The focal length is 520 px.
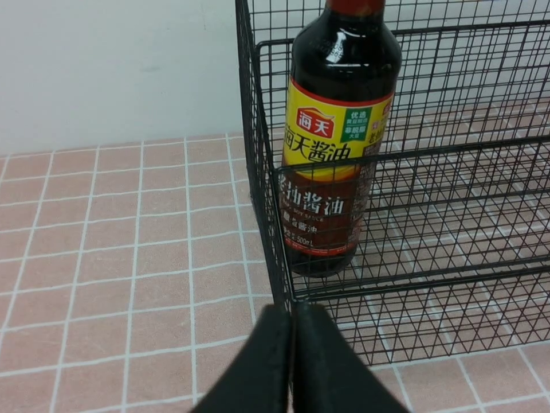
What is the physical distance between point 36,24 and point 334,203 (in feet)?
1.176

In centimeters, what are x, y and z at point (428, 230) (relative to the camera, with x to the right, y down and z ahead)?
(14.4, 2.2, 48.3)

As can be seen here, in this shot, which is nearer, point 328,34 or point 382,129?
point 328,34

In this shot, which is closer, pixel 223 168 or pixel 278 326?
pixel 278 326

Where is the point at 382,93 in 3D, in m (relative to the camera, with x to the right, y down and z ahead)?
(0.060, -0.063, 0.286)

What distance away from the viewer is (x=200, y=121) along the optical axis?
602mm

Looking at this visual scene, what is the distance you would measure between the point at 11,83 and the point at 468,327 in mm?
492

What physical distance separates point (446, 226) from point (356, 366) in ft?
1.402

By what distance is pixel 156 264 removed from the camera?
0.458 metres

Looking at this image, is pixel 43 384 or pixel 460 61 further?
pixel 460 61

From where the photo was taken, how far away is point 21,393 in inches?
14.35

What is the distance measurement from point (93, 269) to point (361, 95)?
291 millimetres

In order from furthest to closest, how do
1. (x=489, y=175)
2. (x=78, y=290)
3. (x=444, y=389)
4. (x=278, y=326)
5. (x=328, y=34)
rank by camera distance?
(x=489, y=175) → (x=78, y=290) → (x=444, y=389) → (x=328, y=34) → (x=278, y=326)

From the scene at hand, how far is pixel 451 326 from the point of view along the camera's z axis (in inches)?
15.64

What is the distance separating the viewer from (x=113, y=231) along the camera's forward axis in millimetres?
491

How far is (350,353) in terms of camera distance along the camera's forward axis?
9.1cm

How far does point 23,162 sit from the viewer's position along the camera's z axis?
578 mm

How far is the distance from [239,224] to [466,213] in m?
0.221

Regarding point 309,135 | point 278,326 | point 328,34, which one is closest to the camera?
point 278,326

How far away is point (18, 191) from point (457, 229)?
0.440 meters

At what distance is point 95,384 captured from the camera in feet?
1.213

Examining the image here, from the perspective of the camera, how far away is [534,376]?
36.8 centimetres

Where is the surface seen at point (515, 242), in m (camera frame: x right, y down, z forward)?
(0.219, 0.033, 0.469)
